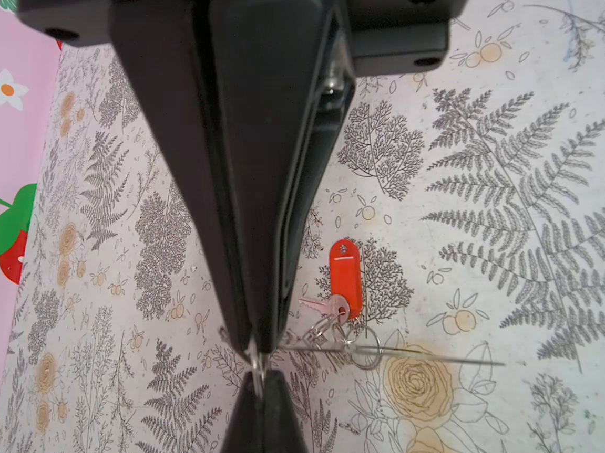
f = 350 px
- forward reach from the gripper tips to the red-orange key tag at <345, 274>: 12.8 cm
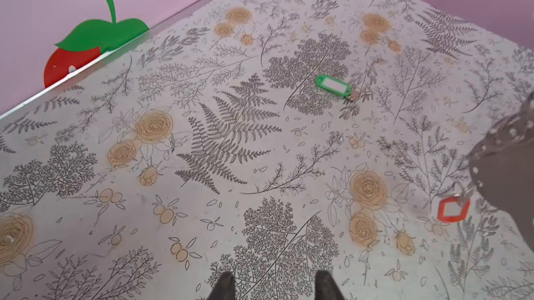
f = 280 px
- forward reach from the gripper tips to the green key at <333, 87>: 27.9 cm
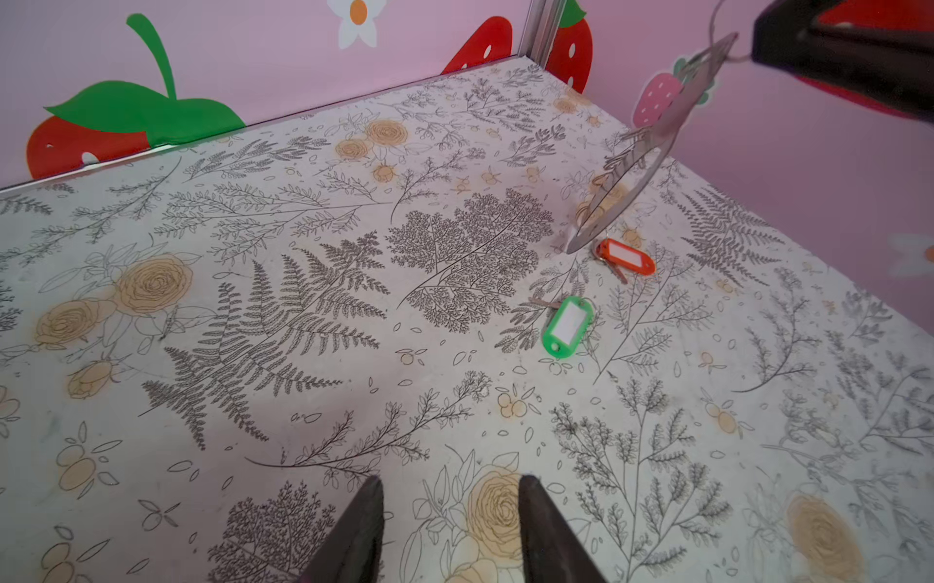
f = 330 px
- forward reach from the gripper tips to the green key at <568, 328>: 13.0 cm
